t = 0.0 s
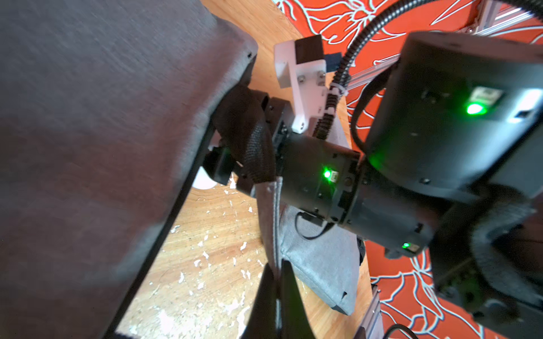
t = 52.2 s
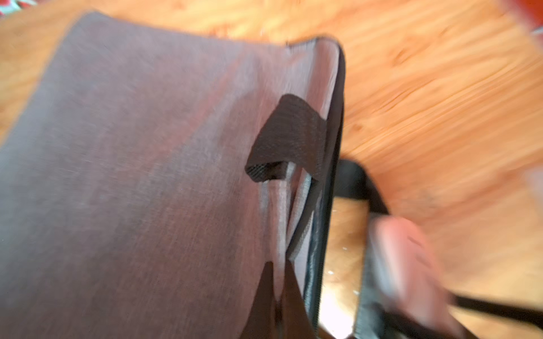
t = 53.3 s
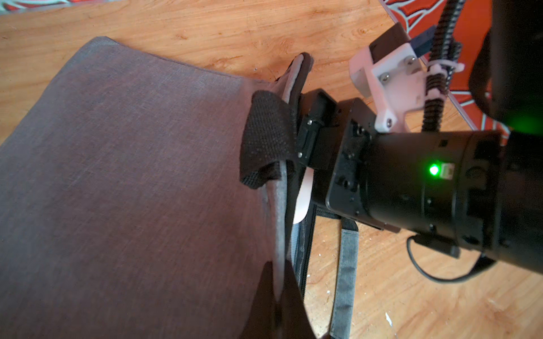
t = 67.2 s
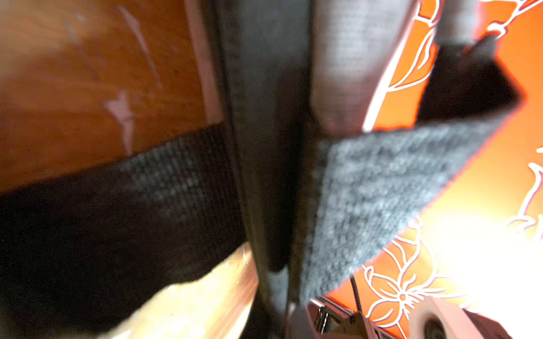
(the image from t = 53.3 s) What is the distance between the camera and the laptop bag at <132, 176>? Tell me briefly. The camera is 16.0 cm from the laptop bag at <132, 176>.
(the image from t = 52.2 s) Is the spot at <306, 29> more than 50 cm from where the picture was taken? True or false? false
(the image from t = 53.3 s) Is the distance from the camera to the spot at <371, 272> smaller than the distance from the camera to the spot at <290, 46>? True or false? true
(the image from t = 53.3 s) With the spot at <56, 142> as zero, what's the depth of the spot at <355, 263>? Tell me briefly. Approximately 6.4 cm.
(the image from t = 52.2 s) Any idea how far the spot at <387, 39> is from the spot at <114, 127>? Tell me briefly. Around 31.5 cm.
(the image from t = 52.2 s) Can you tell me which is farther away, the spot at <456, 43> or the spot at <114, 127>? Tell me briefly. Looks like the spot at <456, 43>.
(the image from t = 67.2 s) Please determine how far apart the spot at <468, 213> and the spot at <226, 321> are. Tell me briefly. roughly 58.5 cm
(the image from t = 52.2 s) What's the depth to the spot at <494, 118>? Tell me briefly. It's about 21.5 cm away.
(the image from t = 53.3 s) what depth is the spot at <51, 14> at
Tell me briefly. Depth: 26.4 cm.
